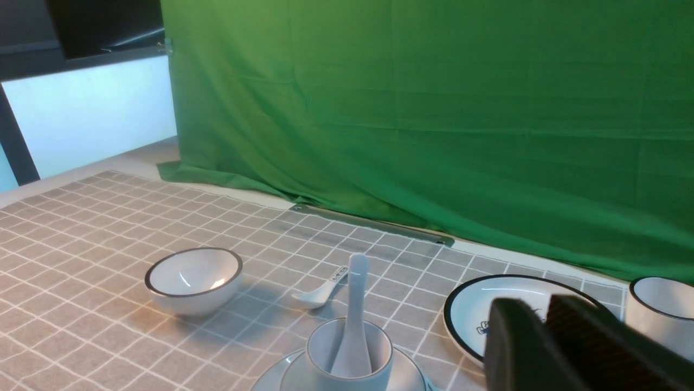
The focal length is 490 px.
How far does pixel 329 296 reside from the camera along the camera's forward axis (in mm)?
629

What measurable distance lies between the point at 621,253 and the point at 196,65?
797mm

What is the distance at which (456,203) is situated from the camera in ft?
2.52

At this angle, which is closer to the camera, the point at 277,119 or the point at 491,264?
the point at 491,264

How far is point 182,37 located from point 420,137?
51.3 centimetres

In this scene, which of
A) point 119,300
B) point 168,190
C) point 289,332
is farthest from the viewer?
point 168,190

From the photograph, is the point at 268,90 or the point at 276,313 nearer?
the point at 276,313

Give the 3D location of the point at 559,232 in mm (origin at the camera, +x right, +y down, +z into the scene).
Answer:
(290, 39, 705)

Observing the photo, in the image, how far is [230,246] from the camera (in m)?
0.76

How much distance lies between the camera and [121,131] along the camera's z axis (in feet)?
6.28

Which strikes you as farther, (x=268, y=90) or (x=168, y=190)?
(x=168, y=190)

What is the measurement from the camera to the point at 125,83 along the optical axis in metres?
1.90

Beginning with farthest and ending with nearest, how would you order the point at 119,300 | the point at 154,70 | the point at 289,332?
the point at 154,70 → the point at 119,300 → the point at 289,332

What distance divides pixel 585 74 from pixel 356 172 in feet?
1.23

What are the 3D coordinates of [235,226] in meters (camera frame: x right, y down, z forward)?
(-0.204, 0.036, 0.824)

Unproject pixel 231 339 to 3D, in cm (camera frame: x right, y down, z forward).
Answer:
(-14.3, 15.4, 56.4)

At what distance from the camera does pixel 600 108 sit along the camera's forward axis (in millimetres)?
638

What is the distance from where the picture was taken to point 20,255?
2.444 ft

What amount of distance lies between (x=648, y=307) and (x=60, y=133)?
1.83 m

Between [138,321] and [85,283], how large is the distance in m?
0.14

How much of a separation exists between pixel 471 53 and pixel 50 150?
156.6 cm

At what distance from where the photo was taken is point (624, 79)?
61.6 centimetres

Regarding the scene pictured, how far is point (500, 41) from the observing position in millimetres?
671
